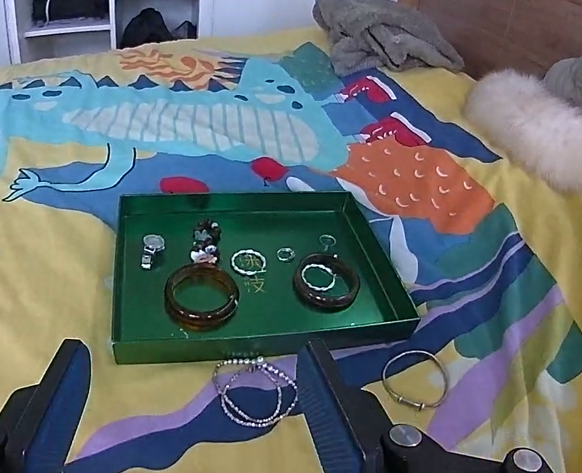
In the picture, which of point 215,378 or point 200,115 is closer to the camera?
point 215,378

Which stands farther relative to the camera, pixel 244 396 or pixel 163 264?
pixel 163 264

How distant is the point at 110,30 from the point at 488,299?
1.58 metres

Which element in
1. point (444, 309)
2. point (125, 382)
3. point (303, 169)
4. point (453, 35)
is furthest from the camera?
point (453, 35)

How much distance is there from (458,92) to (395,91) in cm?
13.8

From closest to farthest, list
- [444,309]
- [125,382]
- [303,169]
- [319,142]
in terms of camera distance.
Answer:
[125,382], [444,309], [303,169], [319,142]

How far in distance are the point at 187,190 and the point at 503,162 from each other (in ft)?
1.51

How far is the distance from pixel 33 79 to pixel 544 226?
105.9 centimetres

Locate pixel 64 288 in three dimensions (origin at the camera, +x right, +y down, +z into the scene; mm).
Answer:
(-232, 56, 410)

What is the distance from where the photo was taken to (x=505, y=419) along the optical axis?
37.1 cm

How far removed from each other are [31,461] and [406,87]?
2.946 feet

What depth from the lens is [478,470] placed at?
7.6cm

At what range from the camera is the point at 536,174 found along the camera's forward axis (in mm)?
563

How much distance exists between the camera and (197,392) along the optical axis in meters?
0.35

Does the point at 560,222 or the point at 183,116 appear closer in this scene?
the point at 560,222

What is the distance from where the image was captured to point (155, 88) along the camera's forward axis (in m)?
0.85

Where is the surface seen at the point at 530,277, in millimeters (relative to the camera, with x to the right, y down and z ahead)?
(292, 47, 472)

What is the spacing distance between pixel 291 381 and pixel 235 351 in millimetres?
59

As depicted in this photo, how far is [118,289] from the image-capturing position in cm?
40.8

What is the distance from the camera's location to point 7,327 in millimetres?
356

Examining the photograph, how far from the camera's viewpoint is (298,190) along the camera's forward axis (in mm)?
565

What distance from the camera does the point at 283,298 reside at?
0.46m

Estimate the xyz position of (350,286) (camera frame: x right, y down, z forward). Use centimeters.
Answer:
(6.7, 5.5, 48.7)
